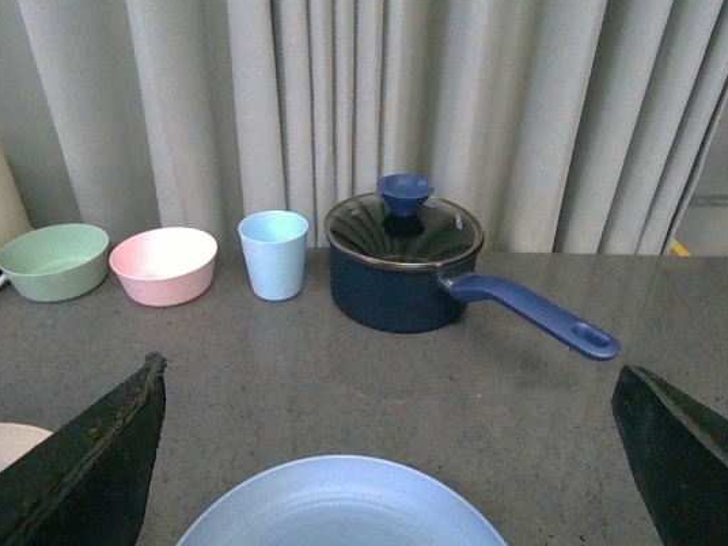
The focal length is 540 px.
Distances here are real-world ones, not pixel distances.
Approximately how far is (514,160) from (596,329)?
343mm

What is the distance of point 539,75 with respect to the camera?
629mm

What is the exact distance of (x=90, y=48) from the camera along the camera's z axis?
576 millimetres

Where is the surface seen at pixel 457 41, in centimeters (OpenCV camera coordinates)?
(10.4, -26.1, 60.4)

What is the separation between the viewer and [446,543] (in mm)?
362

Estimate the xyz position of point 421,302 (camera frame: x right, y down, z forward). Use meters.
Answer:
(0.058, 0.029, 0.548)

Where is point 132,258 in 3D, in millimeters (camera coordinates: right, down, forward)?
(-273, -17, 625)

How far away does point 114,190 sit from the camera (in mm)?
670

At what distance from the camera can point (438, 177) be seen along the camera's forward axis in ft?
2.31

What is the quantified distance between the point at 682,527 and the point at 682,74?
638 mm

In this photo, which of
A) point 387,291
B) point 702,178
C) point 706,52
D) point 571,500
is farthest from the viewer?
point 702,178

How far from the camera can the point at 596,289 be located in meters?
0.67

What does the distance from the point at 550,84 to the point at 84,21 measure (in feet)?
1.71

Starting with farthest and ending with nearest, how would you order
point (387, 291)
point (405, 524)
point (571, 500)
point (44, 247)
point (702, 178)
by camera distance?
point (702, 178), point (44, 247), point (387, 291), point (571, 500), point (405, 524)

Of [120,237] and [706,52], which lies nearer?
[706,52]

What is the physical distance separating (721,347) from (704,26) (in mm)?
332

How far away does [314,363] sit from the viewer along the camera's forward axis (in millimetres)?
524

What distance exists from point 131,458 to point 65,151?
25.22 inches

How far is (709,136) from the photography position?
0.64 meters

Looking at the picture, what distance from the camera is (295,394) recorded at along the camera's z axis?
487mm

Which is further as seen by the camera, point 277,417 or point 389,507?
point 277,417

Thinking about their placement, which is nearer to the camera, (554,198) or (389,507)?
(389,507)

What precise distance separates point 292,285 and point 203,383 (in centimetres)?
16.1
